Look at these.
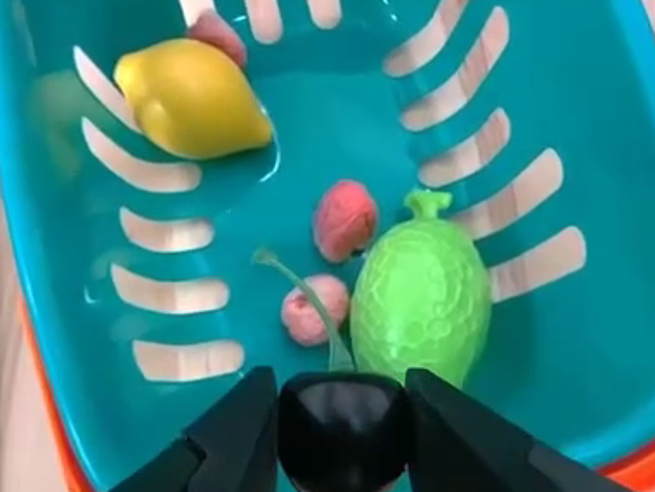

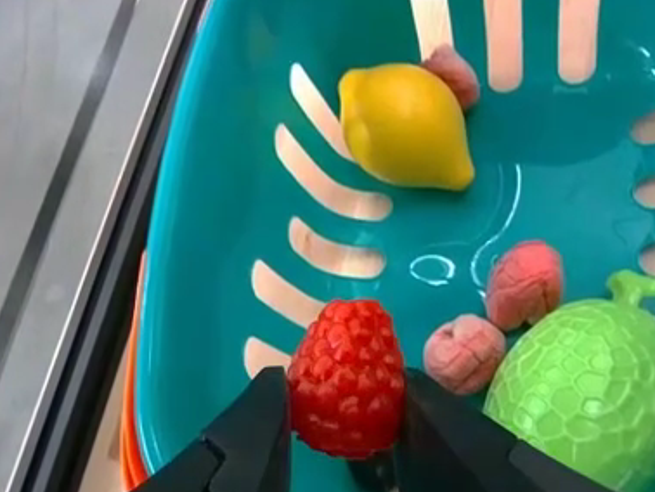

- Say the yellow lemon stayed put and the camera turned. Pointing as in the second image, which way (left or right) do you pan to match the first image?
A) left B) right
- B
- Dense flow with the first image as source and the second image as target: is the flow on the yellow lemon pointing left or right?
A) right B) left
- A
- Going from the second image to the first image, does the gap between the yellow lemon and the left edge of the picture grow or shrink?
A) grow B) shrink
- B
